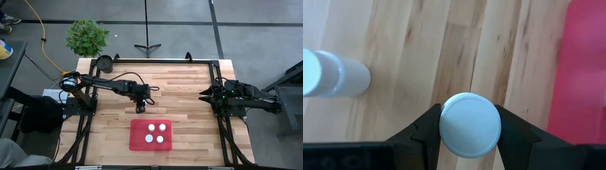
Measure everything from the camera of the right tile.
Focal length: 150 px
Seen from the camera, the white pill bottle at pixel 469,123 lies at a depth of 0.08 m.
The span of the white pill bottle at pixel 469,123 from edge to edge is 0.03 m.
